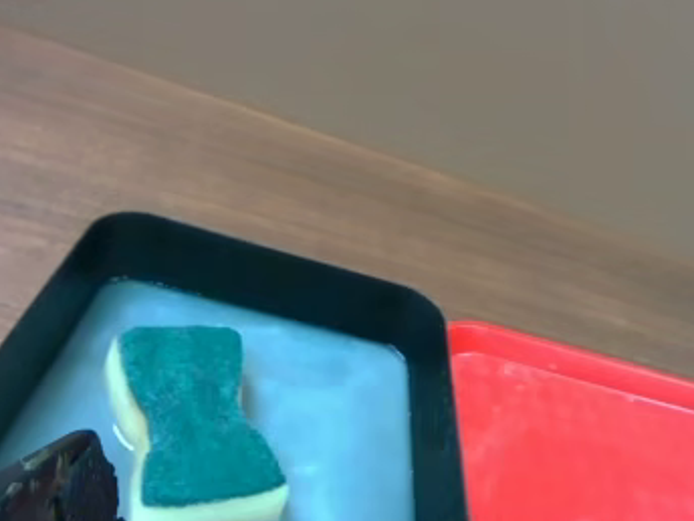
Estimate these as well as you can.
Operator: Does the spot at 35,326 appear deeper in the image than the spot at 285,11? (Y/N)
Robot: N
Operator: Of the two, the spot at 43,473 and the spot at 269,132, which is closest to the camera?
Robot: the spot at 43,473
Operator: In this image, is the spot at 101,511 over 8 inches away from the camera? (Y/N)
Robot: N
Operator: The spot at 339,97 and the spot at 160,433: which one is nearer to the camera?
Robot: the spot at 160,433
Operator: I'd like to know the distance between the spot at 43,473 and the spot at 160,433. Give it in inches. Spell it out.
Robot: seven inches
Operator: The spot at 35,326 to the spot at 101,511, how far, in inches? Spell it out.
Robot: eight inches
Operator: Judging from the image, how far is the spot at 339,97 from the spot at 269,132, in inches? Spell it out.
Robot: three inches
